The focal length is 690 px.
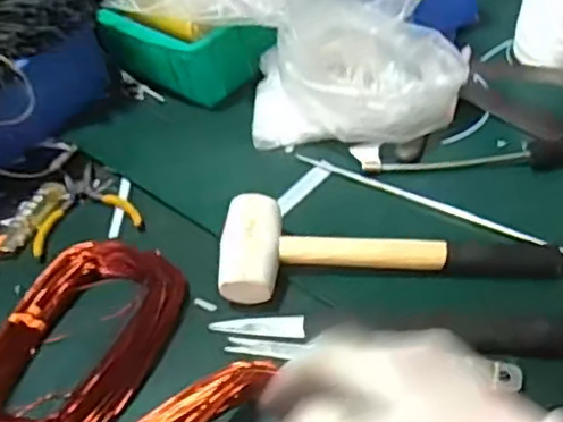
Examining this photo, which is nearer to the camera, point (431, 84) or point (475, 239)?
point (475, 239)

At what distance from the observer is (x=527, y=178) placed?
0.603 meters

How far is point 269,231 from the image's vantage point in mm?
533

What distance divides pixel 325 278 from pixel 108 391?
180 millimetres

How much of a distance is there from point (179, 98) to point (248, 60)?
8.1cm

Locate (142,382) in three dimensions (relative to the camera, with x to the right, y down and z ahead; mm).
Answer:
(-99, 125, 506)

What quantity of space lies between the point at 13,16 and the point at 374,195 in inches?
14.17

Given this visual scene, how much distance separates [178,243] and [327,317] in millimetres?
154

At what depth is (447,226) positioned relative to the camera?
21.97 inches

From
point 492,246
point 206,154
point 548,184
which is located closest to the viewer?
point 492,246

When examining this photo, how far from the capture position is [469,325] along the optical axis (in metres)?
0.484

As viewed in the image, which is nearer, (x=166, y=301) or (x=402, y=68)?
(x=166, y=301)

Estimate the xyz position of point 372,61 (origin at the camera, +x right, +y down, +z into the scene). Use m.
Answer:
(0.094, -0.151, 0.699)

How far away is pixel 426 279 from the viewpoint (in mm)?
520

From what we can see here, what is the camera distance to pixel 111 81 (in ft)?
2.553

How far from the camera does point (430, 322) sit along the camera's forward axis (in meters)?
0.497

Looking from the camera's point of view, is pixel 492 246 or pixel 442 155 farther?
pixel 442 155

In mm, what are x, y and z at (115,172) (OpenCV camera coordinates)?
(-153, -34, 672)

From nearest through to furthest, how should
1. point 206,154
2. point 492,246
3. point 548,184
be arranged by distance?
point 492,246, point 548,184, point 206,154

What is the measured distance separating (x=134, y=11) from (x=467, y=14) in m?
0.353

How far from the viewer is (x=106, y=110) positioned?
0.754 m

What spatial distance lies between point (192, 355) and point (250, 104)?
29.5cm

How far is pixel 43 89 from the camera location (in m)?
0.698
